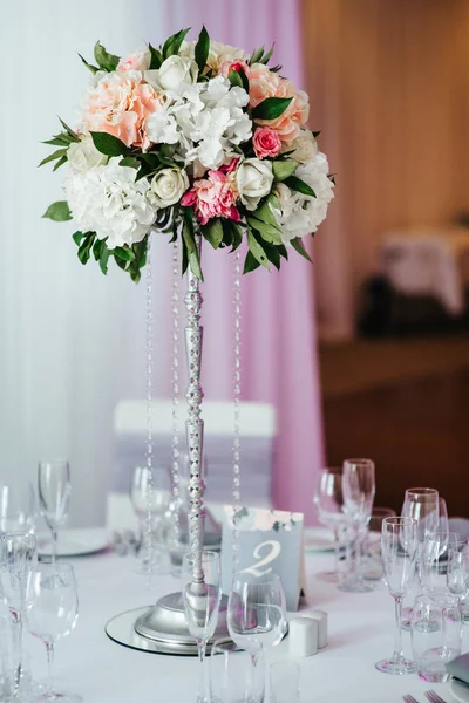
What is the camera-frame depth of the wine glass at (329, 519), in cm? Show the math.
Opposite edges: (329, 467), (328, 581)
Real span parallel to the image plane ≈ 19.8 cm
Span in the image = √((329 - 328)² + (581 - 467)²) = 114 px
Focal length ≈ 1420 px
Depth = focal length × real span / span in the image = 1420 × 19.8 / 114 = 246.6 cm
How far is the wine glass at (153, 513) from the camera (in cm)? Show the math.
Opposite edges: (151, 466), (151, 573)
Real span parallel to the image plane ≈ 18.8 cm
Span in the image = 573 - 466 = 107 px
Depth = focal length × real span / span in the image = 1420 × 18.8 / 107 = 249.5 cm
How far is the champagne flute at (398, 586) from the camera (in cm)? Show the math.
Opposite edges: (398, 516), (395, 674)
Real span parallel to the image plane ≈ 22.0 cm
Span in the image = √((398 - 395)² + (674 - 516)²) = 158 px
Depth = focal length × real span / span in the image = 1420 × 22.0 / 158 = 197.7 cm
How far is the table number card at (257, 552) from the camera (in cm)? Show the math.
Opposite edges: (289, 511), (289, 611)
Real span parallel to the image plane ≈ 15.6 cm
Span in the image = 611 - 511 = 100 px
Depth = focal length × real span / span in the image = 1420 × 15.6 / 100 = 221.5 cm
